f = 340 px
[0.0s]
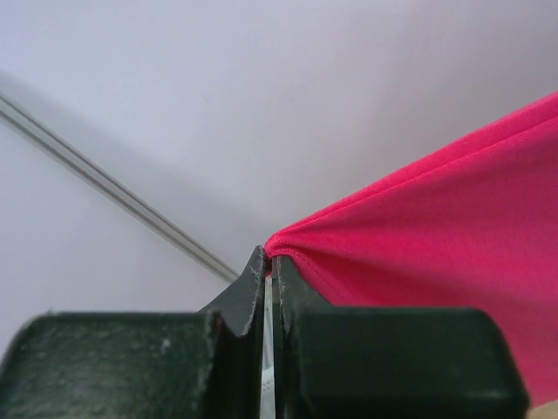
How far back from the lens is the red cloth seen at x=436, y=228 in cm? Somewhere near 18.7 centimeters.
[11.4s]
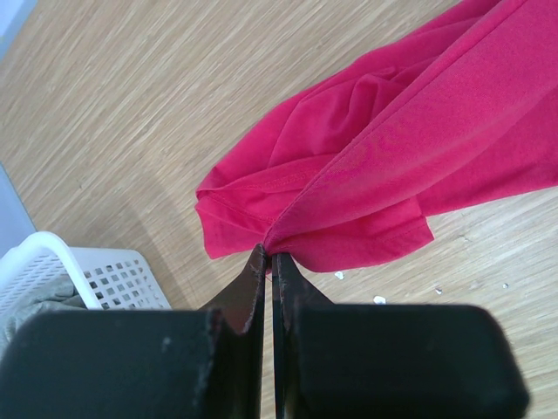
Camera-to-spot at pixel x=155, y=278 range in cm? I'd estimate 37.8 centimeters.
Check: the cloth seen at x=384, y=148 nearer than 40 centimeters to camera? Yes.
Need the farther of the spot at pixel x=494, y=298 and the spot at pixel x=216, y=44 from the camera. The spot at pixel x=216, y=44, I'd say.
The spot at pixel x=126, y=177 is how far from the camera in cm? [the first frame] 68.3 centimeters.
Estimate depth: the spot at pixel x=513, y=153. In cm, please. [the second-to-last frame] Estimated at 16.8 centimeters.
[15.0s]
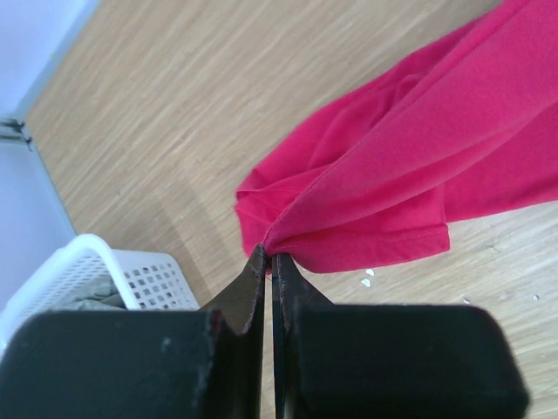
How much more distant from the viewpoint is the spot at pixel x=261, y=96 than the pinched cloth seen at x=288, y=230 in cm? Just about 16.8 centimeters.
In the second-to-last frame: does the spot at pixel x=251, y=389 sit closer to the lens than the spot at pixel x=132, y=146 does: Yes.
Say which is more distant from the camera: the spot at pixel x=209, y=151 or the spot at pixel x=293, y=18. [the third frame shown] The spot at pixel x=209, y=151, by depth.
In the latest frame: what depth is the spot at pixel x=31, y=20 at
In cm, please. The camera is 42.8 centimeters from the spot at pixel x=31, y=20.
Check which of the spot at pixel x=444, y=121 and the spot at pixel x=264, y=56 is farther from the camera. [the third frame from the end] The spot at pixel x=444, y=121 is farther.
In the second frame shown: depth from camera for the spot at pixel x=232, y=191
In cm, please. That's 30.7 centimeters.
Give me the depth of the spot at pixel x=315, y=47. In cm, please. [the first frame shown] Around 57.8 centimeters.
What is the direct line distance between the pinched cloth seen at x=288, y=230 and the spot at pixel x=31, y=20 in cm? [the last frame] 48.4 centimeters
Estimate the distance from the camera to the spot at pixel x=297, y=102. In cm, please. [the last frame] It's roughly 31.3 centimeters from the lens.
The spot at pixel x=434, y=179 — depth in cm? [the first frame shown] Its depth is about 17.9 centimeters.
